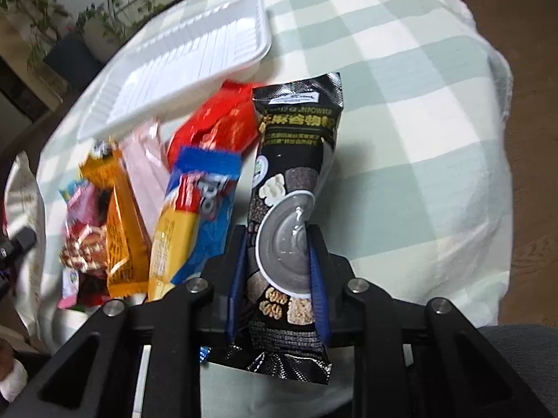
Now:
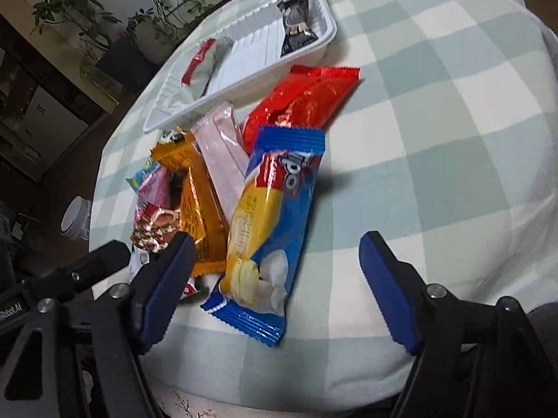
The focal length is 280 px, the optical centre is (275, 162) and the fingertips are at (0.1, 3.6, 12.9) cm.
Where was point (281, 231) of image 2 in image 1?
[199, 254]
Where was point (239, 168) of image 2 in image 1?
[162, 189]
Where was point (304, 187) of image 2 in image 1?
[222, 210]
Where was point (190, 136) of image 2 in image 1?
[118, 152]
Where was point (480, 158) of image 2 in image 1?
[409, 187]
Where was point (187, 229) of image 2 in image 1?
[112, 249]
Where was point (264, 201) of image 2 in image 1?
[181, 225]
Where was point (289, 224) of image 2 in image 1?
[207, 248]
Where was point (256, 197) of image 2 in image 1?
[174, 220]
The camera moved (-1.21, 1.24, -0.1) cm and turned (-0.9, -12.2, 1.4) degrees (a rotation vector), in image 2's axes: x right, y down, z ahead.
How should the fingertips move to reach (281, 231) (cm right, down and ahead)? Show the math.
In image 1: (199, 254)
Lens distortion: too large to triangulate
Depth ≈ 15.4 cm
Right of the camera = (x − centre x) × depth ÷ focal length = (281 − 275) × 15.4 ÷ 280 = 0.3 cm
Down from the camera = (y − centre y) × depth ÷ focal length = (231 − 162) × 15.4 ÷ 280 = 3.8 cm
From the fingertips = (right, down, depth) − fingertips = (0.3, 3.8, 15.4) − (0.1, 3.6, 12.9) = (0.2, 0.2, 2.5) cm
Would the fingertips close on that exact spot? no
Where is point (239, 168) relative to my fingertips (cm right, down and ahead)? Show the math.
In image 1: (162, 189)
Lens distortion: small
With the camera's turn undone = (162, 189) rotated by (0.9, 12.2, -1.4) degrees = (227, 185)
Disparity in y = 185 − 168 = 17 px
Pixels from centre = 185 − 162 = 23 px
Depth = (focal length × move down − pixels from centre × move ahead) ÷ disparity = (280 × 1.24 − 23 × (-0.1)) ÷ 17 = (347.2 − (-2.3)) ÷ 17 = 349.5 ÷ 17 = 20.6 cm
Right of the camera = (x − centre x) × depth ÷ focal length = (239 − 275) × 20.6 ÷ 280 = -2.6 cm
Down from the camera = (y − centre y) × depth ÷ focal length = (168 − 162) × 20.6 ÷ 280 = 0.4 cm
From the fingertips = (right, down, depth) − fingertips = (-2.6, 0.4, 20.6) − (0.1, 3.6, 12.9) = (-2.7, -3.2, 7.7) cm
Would the fingertips close on that exact spot? no
